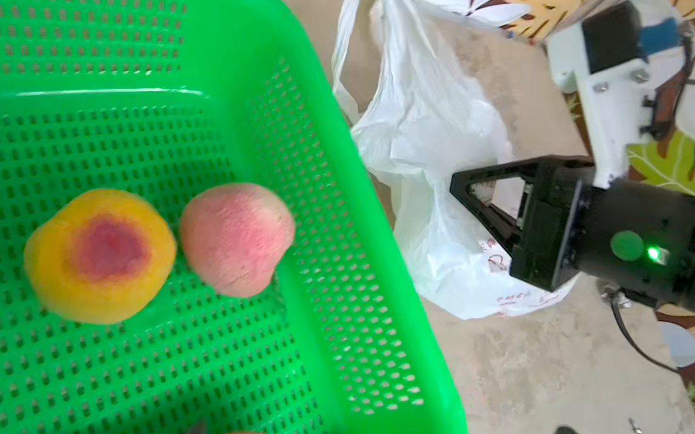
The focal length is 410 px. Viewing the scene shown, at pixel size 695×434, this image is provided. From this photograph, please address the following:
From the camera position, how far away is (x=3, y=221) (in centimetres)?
25.8

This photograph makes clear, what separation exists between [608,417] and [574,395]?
0.202ft

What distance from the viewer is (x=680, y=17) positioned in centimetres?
59.6

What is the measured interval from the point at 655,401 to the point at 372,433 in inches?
18.13

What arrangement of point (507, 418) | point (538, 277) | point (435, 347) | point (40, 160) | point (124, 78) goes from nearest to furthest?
point (538, 277)
point (435, 347)
point (40, 160)
point (124, 78)
point (507, 418)

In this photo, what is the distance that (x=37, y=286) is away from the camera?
0.22 meters

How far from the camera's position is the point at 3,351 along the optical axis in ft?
0.78

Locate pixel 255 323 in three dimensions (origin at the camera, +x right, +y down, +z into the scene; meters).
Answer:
(-0.065, 0.073, 0.300)

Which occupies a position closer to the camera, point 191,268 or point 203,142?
point 191,268

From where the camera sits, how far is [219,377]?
276 mm

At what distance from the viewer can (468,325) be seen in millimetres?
400

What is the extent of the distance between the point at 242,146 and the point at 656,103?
0.29 metres

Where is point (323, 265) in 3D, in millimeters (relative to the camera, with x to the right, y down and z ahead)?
(-16, 33, 295)

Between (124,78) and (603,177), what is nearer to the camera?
(603,177)

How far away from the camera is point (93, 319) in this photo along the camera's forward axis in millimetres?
227

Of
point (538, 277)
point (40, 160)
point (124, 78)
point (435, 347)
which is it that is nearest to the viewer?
point (538, 277)

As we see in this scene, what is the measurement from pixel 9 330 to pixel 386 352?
213 millimetres

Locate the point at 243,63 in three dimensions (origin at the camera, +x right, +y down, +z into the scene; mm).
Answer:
(-79, -111, 325)

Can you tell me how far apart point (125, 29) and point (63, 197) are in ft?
0.36

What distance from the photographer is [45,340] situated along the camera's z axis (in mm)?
245

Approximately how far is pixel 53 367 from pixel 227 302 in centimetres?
9.9

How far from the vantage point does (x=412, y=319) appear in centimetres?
25.2

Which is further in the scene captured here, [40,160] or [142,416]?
[40,160]
